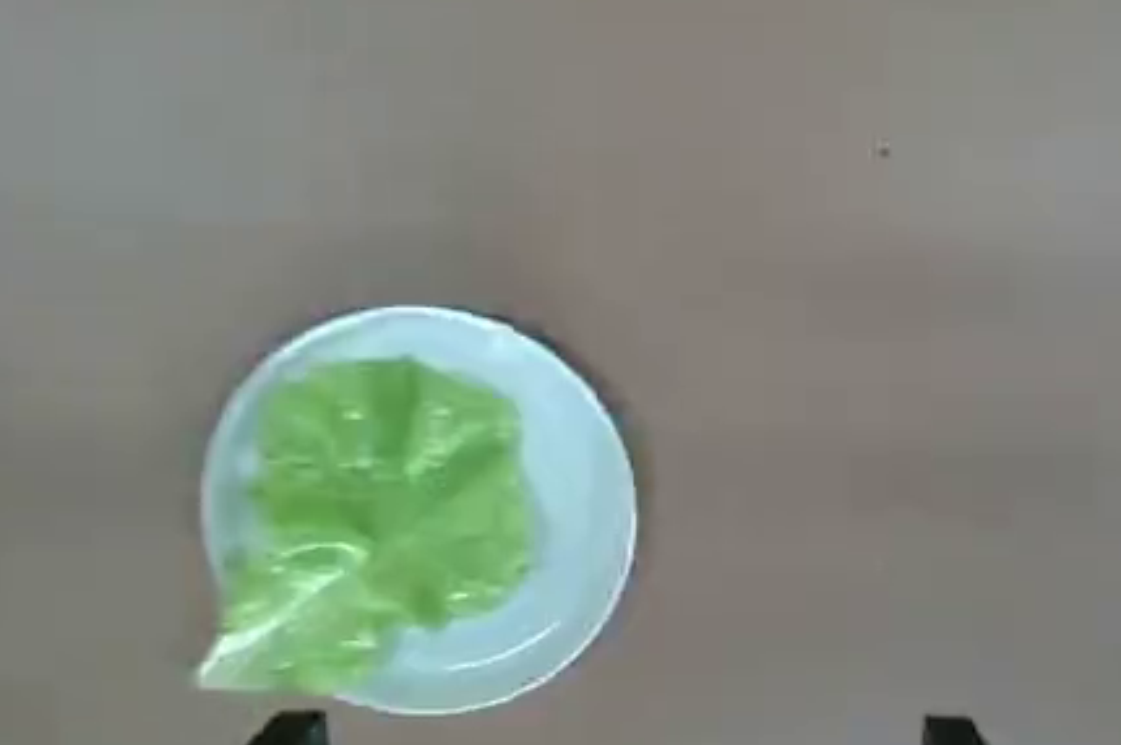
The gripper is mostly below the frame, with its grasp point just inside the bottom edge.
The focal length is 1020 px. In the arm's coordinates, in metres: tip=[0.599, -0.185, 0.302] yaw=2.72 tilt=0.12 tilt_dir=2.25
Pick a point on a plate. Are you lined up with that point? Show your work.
Plate: pixel (582, 504)
Going straight down, the gripper lands at: (605, 393)
Offset right in the picture ≈ -0.011 m
Offset up in the picture ≈ -0.049 m
Picture right, in the arm's axes = (cos(yaw), sin(yaw)) = (cos(2.72), sin(2.72)) = (-0.912, 0.409)
Picture up, in the arm's axes = (-sin(yaw), cos(yaw)) = (-0.409, -0.912)
Move = offset right · picture right + offset up · picture up = -0.011 · (-0.912, 0.409) + (-0.049) · (-0.409, -0.912) = (0.030, 0.040) m
New position = tip + move = (0.599, -0.185) + (0.030, 0.040) = (0.629, -0.145) m
Distance to move = √(0.030² + 0.040²) = 0.050 m
Lined up (within 0.02 m)? 0.050 ≥ 0.02, so no
